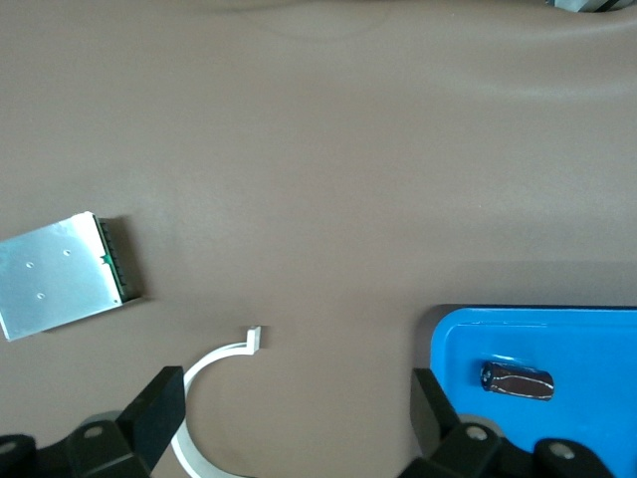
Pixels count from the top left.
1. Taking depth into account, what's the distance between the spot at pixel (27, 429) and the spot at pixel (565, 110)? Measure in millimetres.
approximately 680 mm
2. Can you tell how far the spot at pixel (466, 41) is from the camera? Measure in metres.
approximately 0.391 m
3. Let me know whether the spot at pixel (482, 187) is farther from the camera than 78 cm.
no
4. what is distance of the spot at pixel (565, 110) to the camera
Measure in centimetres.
approximately 38.8 cm
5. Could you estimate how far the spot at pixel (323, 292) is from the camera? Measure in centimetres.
approximately 41.1 cm
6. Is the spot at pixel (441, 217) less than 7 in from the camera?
no
